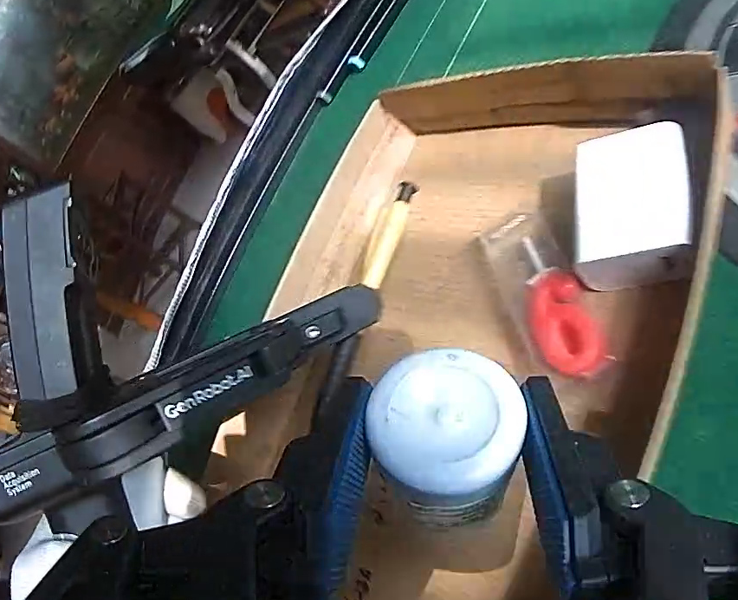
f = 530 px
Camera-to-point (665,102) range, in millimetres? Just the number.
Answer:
191
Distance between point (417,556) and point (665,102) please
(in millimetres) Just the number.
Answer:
223
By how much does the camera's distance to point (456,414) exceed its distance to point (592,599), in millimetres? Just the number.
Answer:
37
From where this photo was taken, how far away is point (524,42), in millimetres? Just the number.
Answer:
296
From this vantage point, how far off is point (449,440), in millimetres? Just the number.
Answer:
99
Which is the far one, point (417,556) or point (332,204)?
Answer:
point (332,204)
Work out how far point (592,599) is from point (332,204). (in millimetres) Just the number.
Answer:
273
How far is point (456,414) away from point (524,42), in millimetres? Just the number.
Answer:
278
